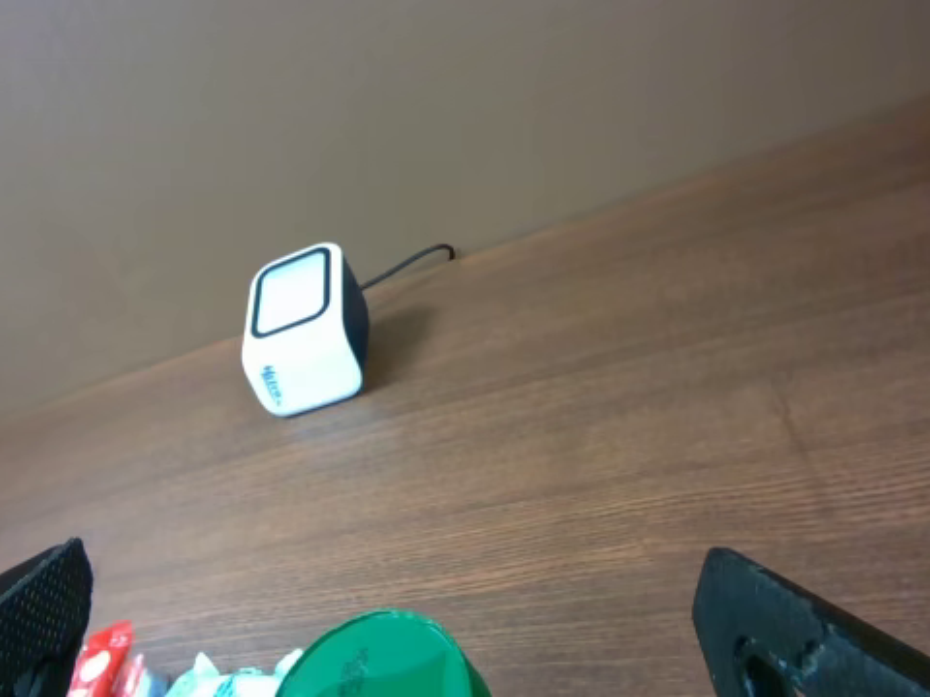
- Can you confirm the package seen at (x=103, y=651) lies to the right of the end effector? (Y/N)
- N
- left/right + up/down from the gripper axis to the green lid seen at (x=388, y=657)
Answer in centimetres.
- The gripper should go 0.2 cm to the left and 9.1 cm down.
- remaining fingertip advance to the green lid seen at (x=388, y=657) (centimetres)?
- 6.0 cm or so.
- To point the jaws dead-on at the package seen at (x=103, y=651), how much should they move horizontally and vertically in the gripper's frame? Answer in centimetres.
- Aligning the claw with the package seen at (x=103, y=651) in the tool frame takes 14.2 cm to the left and 19.0 cm down.
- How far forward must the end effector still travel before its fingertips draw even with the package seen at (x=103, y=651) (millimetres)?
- The package seen at (x=103, y=651): 142 mm.
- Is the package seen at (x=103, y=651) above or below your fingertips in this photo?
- In the photo, the package seen at (x=103, y=651) is below the fingertips.
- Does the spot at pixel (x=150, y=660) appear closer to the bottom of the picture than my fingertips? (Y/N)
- Y.
